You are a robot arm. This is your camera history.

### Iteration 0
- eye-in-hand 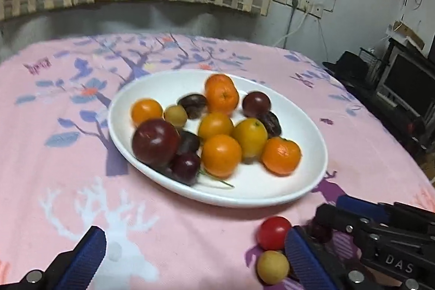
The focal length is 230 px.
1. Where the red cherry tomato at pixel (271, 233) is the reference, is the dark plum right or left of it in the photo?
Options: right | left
left

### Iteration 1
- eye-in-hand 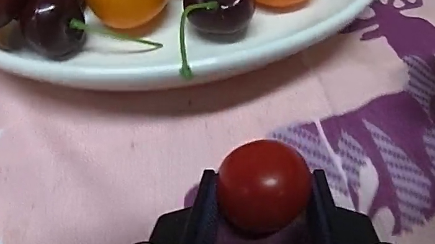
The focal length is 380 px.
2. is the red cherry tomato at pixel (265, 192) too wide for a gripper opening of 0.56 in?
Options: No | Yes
Yes
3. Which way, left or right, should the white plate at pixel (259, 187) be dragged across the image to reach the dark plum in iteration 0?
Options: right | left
left
